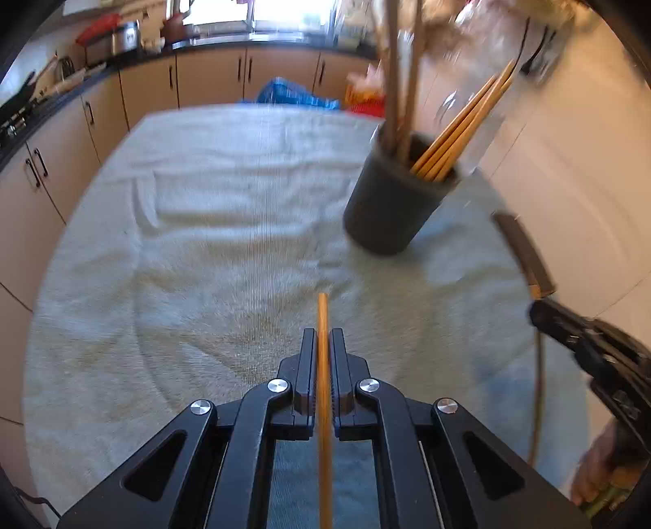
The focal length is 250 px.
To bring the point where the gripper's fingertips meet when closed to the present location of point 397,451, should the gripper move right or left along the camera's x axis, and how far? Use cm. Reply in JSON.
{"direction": "right", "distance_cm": 1.9}

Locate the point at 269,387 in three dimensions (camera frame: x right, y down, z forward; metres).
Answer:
(-0.018, 0.039, 0.077)

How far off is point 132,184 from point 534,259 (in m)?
0.594

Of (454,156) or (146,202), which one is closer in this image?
(454,156)

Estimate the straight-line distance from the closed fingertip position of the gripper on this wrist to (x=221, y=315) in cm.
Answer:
8.9

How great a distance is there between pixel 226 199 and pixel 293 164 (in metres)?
0.105

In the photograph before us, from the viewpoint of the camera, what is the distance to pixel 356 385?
0.081 meters

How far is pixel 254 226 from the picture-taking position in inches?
9.01

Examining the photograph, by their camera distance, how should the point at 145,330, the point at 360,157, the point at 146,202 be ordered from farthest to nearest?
1. the point at 360,157
2. the point at 146,202
3. the point at 145,330

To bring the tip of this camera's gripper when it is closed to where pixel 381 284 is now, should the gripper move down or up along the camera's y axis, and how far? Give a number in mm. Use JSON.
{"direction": "up", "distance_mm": 23}

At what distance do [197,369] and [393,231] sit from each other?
19.3 cm

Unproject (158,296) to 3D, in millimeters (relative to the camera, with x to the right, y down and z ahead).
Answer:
(-133, 21, 170)

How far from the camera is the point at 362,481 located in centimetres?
12.7

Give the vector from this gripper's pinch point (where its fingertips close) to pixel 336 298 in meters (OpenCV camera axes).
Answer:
(0.011, -0.012, 0.075)

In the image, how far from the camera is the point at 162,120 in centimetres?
32.7

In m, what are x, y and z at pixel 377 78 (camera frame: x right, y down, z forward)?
(0.242, -0.858, 0.854)

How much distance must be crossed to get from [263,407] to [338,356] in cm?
3.9

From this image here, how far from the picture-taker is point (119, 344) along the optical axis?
0.140 metres

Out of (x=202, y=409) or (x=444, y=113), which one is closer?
(x=202, y=409)

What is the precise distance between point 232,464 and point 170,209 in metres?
0.249

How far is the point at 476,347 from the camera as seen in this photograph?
204 mm

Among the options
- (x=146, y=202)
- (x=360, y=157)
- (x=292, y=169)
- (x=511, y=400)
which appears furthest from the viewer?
(x=360, y=157)

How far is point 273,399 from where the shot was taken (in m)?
0.072

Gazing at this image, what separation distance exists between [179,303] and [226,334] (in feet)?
0.154

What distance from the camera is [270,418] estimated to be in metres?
0.068

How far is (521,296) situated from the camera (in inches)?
10.21
